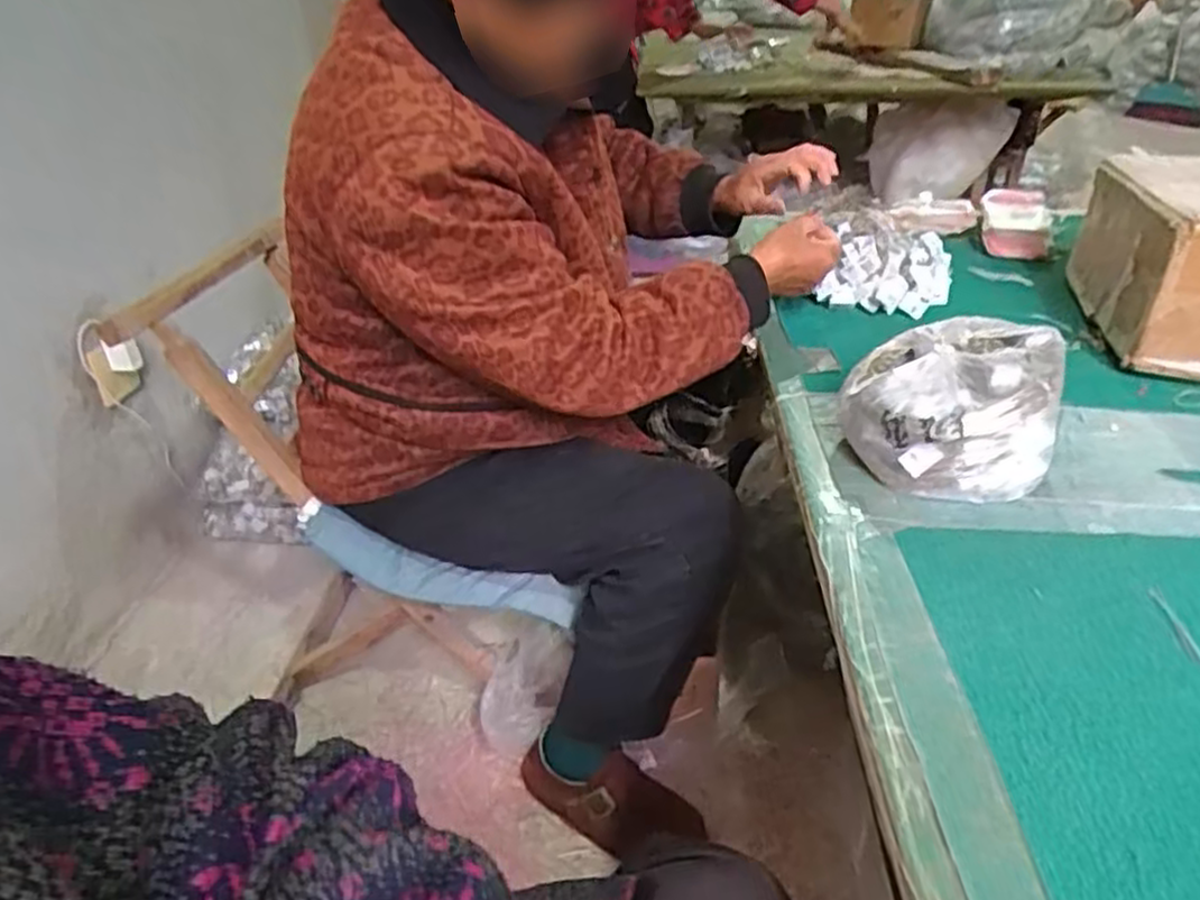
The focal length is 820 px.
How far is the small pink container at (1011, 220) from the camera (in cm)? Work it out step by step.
Opposite edges: (1016, 188), (1016, 260)
Actual size ≈ 9.3 cm
Size in pixels = 260 - 188 = 72 px
Distance = focal length × actual size / size in pixels = 820 × 9.3 / 72 = 105.9 cm
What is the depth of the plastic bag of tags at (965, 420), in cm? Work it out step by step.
Opposite edges: (838, 408), (1060, 408)
Actual size ≈ 17.5 cm
Size in pixels = 1060 - 838 = 222 px
Distance = focal length × actual size / size in pixels = 820 × 17.5 / 222 = 64.6 cm
